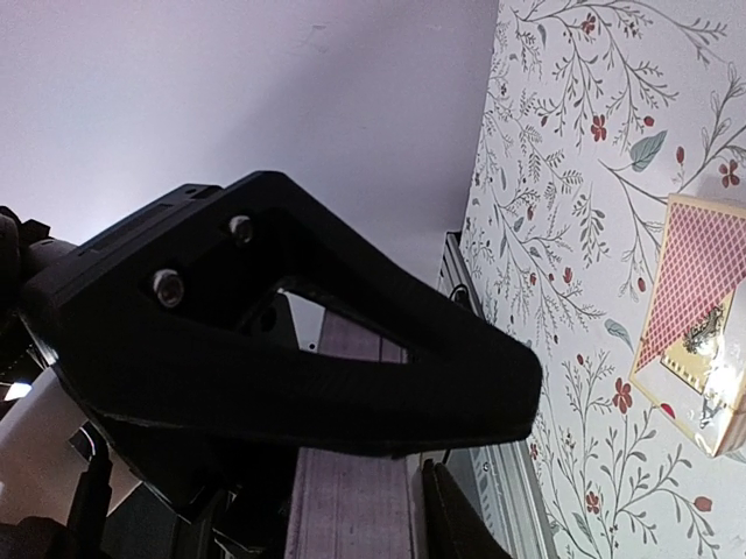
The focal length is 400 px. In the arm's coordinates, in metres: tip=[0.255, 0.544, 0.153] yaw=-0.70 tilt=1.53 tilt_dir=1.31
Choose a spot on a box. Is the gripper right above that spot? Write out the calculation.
Box: pixel (690, 360)
Where the gripper would land: (380, 481)
Offset right in the image ≈ -0.001 m
Offset up in the image ≈ 0.031 m
Image right, in the arm's axes = (cos(yaw), sin(yaw)) = (cos(-0.70), sin(-0.70)) = (0.765, -0.644)
Image up, in the arm's axes = (-sin(yaw), cos(yaw)) = (0.644, 0.765)
Move = offset right × image right + offset up × image up = -0.001 × (0.765, -0.644) + 0.031 × (0.644, 0.765) = (0.019, 0.024) m
Target = tip + move = (0.255, 0.544) + (0.019, 0.024) = (0.274, 0.568) m
Length of the move = √(0.019² + 0.024²) = 0.031 m
Lined up (within 0.02 m)? 0.031 ≥ 0.02, so no
